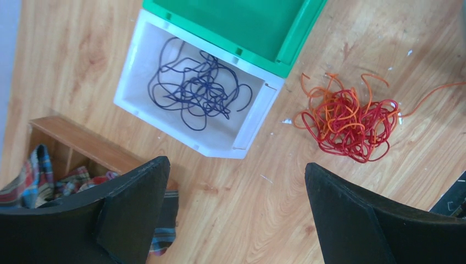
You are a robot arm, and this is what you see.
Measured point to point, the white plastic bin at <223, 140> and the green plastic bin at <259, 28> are 156 mm apart.
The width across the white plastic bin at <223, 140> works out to 119 mm.
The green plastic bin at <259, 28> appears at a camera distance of 313 mm.
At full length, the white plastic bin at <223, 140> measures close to 185 mm.
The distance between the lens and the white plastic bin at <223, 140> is 324 mm.
